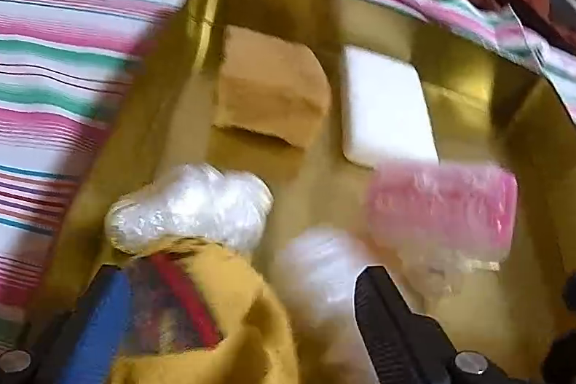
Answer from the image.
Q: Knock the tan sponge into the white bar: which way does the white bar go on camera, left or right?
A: right
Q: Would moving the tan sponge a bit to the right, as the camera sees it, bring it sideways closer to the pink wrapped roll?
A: yes
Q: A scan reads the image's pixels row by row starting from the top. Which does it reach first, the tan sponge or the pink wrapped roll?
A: the tan sponge
